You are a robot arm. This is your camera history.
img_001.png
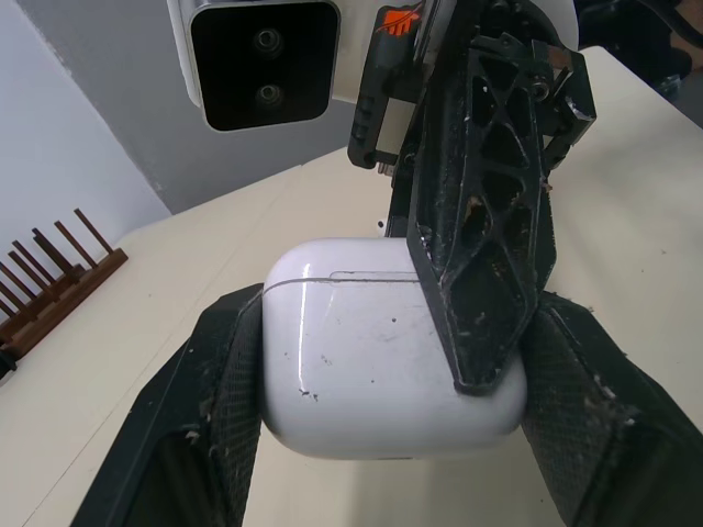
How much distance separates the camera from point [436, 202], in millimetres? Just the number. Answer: 83
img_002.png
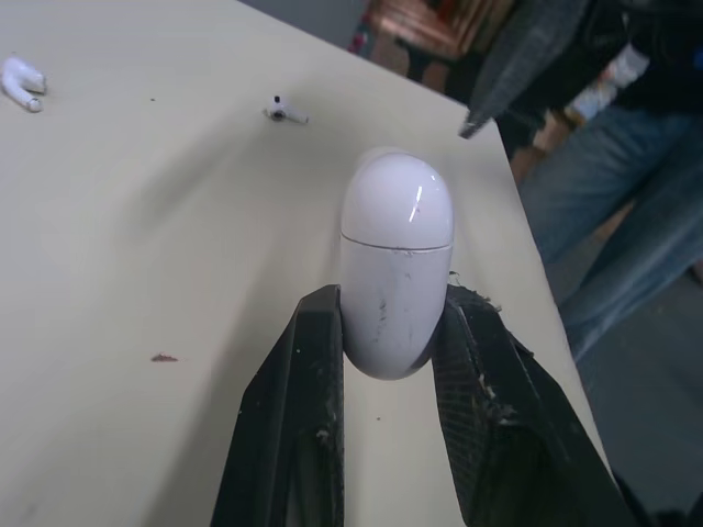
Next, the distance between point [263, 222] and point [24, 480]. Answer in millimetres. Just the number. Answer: 129
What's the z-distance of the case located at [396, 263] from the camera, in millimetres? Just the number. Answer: 73
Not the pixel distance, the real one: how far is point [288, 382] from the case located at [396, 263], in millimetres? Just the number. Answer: 26
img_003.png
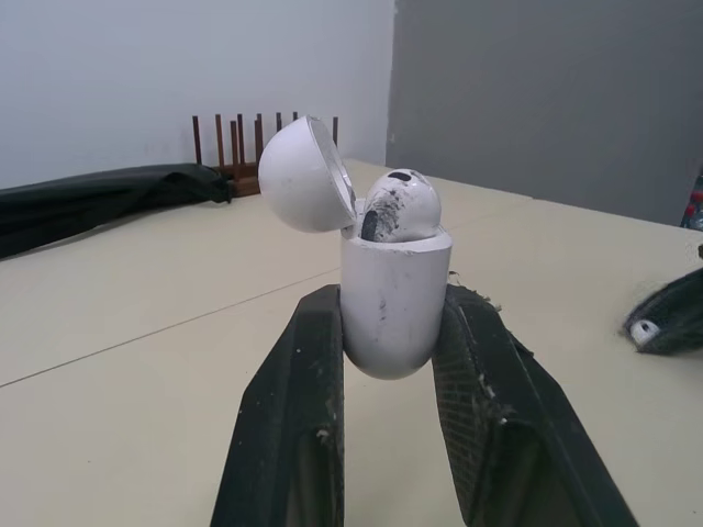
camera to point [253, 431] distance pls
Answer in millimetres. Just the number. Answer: 61
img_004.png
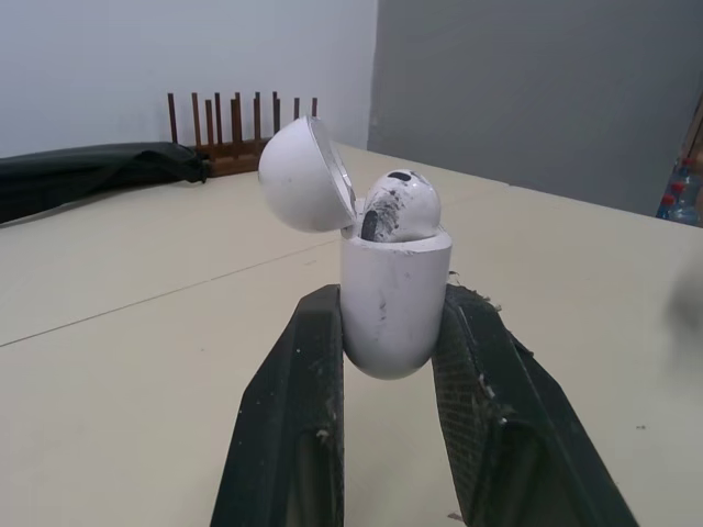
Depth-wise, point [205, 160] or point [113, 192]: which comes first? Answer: point [113, 192]
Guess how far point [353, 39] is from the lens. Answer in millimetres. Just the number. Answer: 833
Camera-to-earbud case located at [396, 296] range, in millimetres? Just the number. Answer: 76
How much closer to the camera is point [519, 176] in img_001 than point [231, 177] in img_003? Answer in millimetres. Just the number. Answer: 531
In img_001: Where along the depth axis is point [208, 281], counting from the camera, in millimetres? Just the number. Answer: 430
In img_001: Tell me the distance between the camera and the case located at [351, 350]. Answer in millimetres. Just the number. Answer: 77
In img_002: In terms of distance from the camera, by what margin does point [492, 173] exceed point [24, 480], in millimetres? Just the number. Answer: 312
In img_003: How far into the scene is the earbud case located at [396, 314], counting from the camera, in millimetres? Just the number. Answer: 78
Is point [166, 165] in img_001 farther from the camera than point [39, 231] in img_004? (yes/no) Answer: yes
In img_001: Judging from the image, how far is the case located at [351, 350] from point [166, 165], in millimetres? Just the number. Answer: 845
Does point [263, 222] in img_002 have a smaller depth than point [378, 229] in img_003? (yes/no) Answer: no
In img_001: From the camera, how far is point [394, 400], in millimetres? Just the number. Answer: 74
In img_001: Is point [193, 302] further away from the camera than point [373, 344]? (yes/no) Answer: yes
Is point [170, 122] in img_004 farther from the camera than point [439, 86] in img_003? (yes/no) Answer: no
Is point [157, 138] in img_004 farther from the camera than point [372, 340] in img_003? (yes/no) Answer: yes
